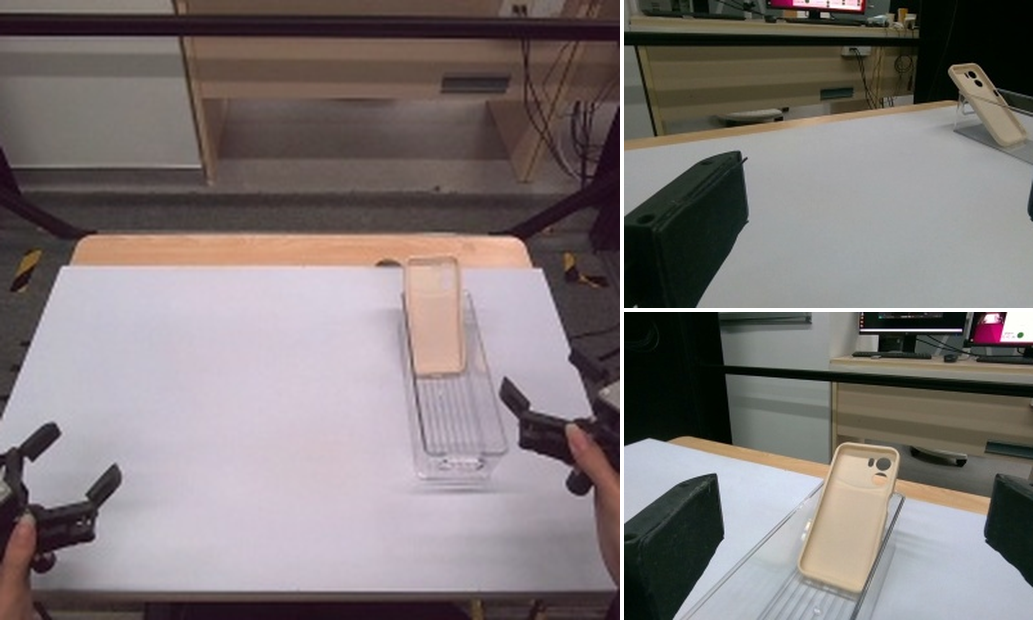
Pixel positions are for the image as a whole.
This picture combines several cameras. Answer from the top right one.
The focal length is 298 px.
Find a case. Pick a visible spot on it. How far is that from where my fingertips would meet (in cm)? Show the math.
Where the fingertips would meet: pixel (883, 160), depth ≈ 11.2 cm
Case: pixel (987, 103), depth ≈ 48.5 cm
Ahead = object depth − fingertip depth = 48.5 − 11.2 = 37.3 cm
Right of the fingertips ≈ 20.5 cm
Down from the fingertips ≈ -6.9 cm
Straight-line distance = √(ahead² + right² + down²) = √(37.3² + 20.5² + (-6.9)²) = 43.1 cm
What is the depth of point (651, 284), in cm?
5.4
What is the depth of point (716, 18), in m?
1.469
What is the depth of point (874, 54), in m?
1.724
